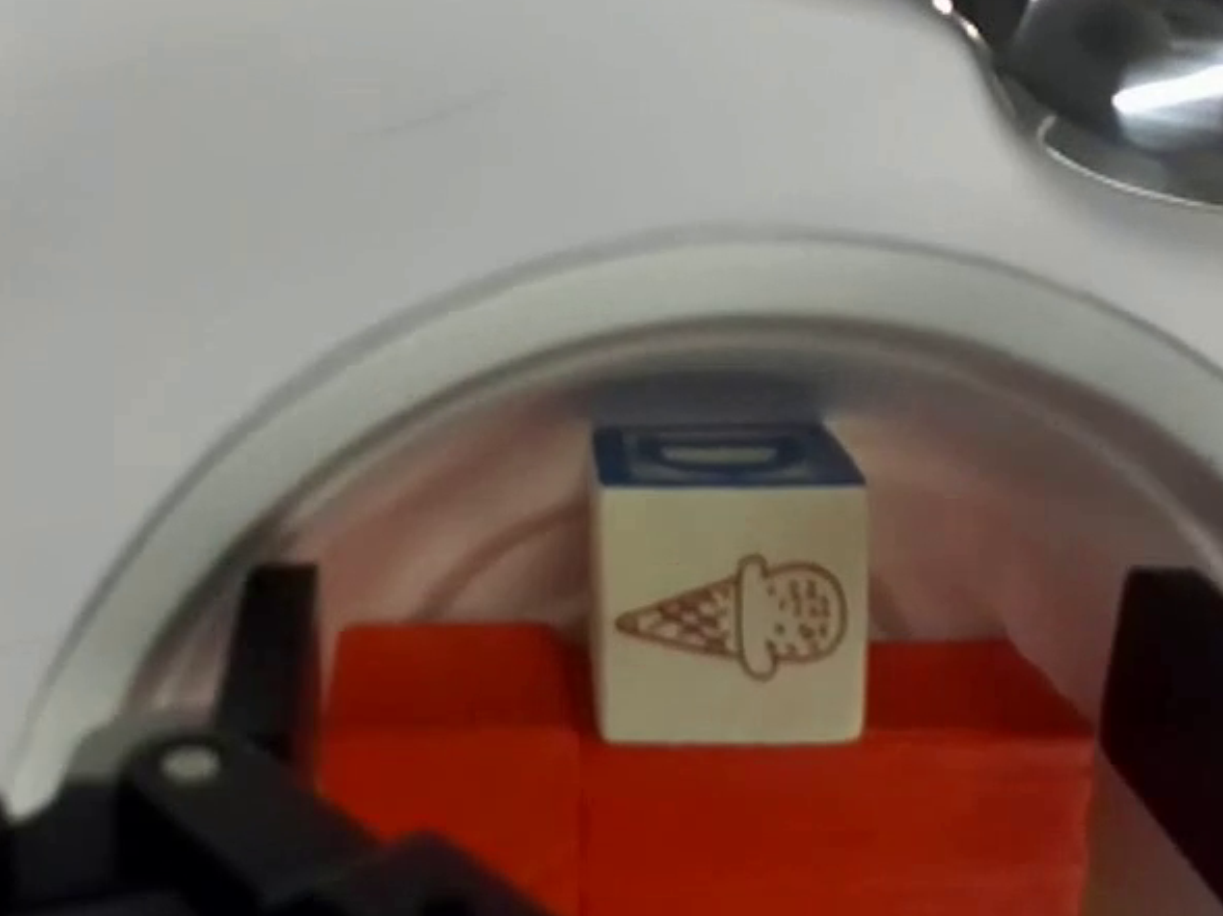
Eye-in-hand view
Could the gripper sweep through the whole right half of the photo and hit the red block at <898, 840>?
yes
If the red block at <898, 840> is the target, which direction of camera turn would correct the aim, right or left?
right
